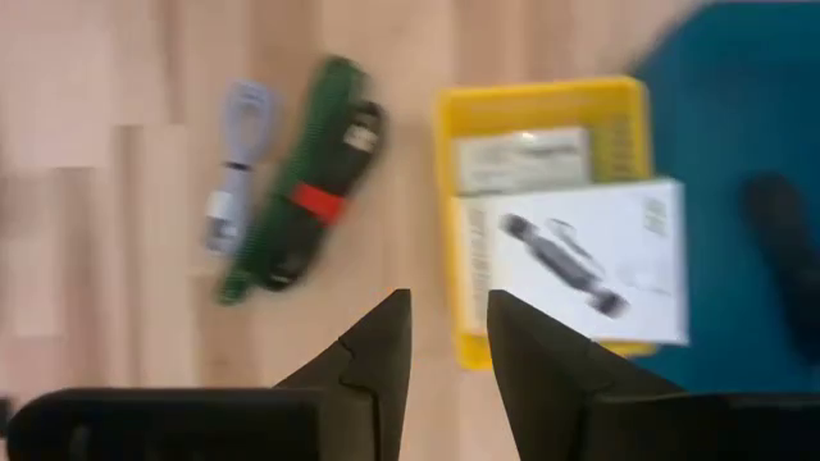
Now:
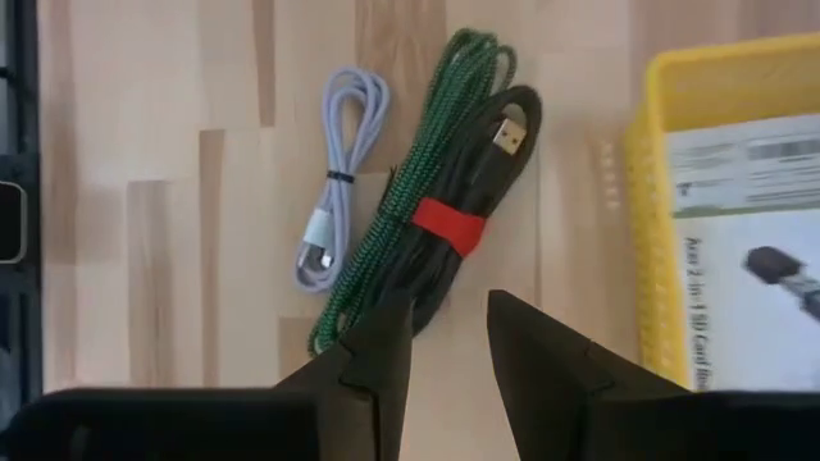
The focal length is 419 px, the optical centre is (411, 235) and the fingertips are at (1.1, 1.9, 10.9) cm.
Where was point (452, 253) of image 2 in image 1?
[324, 224]
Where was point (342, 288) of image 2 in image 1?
[242, 252]
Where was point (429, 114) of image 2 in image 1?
[309, 121]
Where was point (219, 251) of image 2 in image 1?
[138, 226]
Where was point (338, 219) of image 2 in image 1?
[239, 199]
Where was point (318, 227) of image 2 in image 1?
[222, 205]
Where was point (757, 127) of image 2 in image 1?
[517, 137]
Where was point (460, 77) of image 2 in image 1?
[329, 94]
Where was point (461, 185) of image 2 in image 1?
[329, 174]
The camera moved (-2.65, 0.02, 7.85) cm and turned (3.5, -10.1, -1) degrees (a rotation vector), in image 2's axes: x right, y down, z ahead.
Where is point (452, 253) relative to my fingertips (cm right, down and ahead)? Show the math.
Same point in image 1: (324, 224)
Lens distortion: small
Corrected for the turn = (324, 224) rotated by (-3.5, 10.1, 1) degrees = (399, 249)
Disparity in x = 399 − 452 = -53 px
Pixels from centre = 399 − 411 = -12 px
Depth = (focal length × move right − pixels from centre × move ahead) / disparity = (419 × (-2.65) − (-12) × 7.85) / (-53) = (-1110.35 − (-94.2)) / (-53) = -1016.15 / (-53) = 19.2 cm
Right of the camera = (x − centre x) × depth / focal length = (452 − 411) × 19.2 / 419 = 1.9 cm
Down from the camera = (y − centre y) × depth / focal length = (253 − 235) × 19.2 / 419 = 0.8 cm
Offset = (right, down, depth) − fingertips = (1.9, 0.8, 19.2) − (1.1, 1.9, 10.9) = (0.8, -1.1, 8.3) cm
Between the fingers? no
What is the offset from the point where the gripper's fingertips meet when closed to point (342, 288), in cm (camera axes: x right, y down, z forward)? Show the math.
Same point in image 1: (242, 252)
Lens distortion: small, but there's too little parallax to triangulate reliably
Depth by eye ≈ 20.1 cm
Right of the camera = (x − centre x) × depth / focal length = (342 − 411) × 20.1 / 419 = -3.3 cm
Down from the camera = (y − centre y) × depth / focal length = (288 − 235) × 20.1 / 419 = 2.5 cm
Offset = (right, down, depth) − fingertips = (-3.3, 2.5, 20.1) − (1.1, 1.9, 10.9) = (-4.4, 0.6, 9.2) cm
Between the fingers? no
